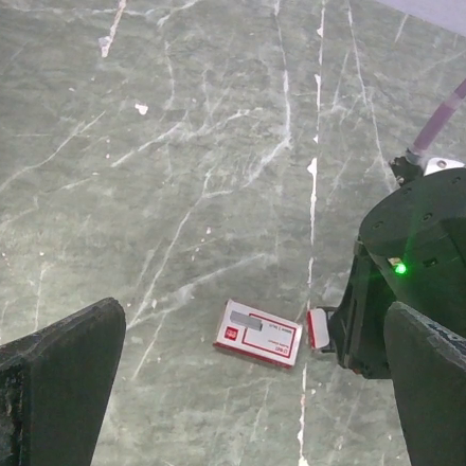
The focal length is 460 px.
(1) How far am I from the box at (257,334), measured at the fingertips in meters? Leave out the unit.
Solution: 0.235
